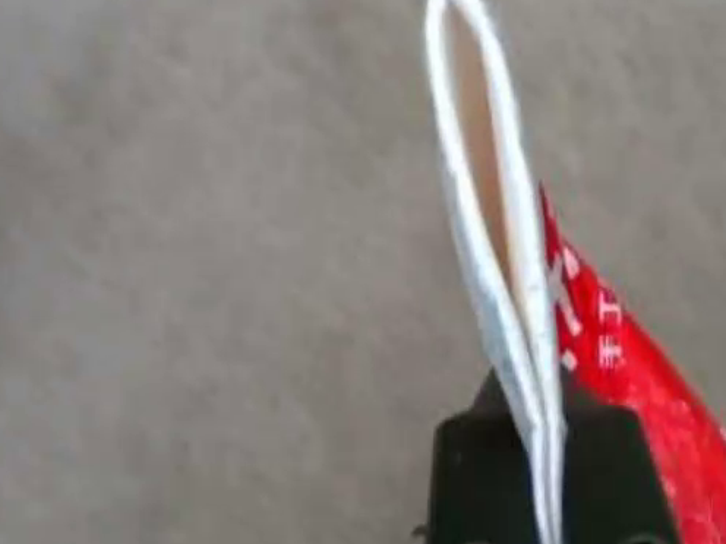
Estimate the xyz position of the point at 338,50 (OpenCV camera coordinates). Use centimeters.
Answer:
(-1.0, -8.2, 36.6)

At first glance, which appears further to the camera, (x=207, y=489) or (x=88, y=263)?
(x=88, y=263)

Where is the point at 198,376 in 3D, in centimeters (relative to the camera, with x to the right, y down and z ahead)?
(-6.1, 3.0, 28.7)

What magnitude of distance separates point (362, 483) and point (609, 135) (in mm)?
147

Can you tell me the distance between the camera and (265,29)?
0.391 m

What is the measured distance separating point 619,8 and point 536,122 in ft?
0.219

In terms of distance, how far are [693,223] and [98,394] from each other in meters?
0.233

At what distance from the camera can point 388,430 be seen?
25.1 cm

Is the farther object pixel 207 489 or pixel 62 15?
pixel 62 15

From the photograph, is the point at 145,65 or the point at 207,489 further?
the point at 145,65

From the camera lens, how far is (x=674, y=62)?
301 millimetres

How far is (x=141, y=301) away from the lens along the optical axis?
1.035 ft

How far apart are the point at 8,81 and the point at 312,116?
189 mm

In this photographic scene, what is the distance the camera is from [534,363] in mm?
106

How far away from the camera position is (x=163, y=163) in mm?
359

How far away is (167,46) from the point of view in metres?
0.407

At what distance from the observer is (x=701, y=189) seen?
264mm
